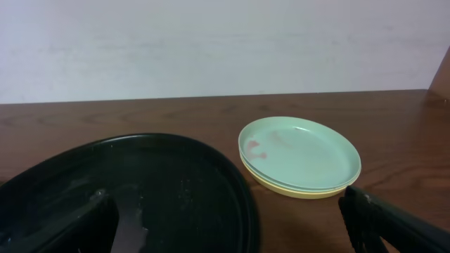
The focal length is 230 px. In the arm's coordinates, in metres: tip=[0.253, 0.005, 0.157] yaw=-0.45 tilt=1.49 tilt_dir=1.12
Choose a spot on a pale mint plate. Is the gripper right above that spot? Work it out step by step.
Pale mint plate: at (296, 152)
Spot straight below the gripper: below the image
Gap right in the image ≈ 0.117 m
Gap up in the image ≈ 0.249 m
Image right, in the arm's axes = (cos(yaw), sin(yaw)) = (cos(-0.45), sin(-0.45)) = (0.900, -0.435)
Image up, in the arm's axes = (-sin(yaw), cos(yaw)) = (0.435, 0.900)
Move = gap right · image right + gap up · image up = 0.117 · (0.900, -0.435) + 0.249 · (0.435, 0.900) = (0.214, 0.173) m
Target = tip + move = (0.253, 0.005) + (0.214, 0.173) = (0.467, 0.178) m
Distance to move = √(0.214² + 0.173²) = 0.275 m
Lined up (within 0.02 m)? 0.275 ≥ 0.02, so no
